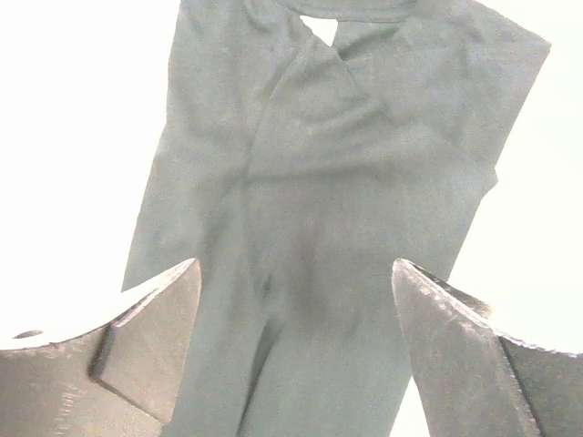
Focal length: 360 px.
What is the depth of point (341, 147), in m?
0.265
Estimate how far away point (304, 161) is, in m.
0.269
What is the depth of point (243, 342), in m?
0.285
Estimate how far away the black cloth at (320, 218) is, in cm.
27.5
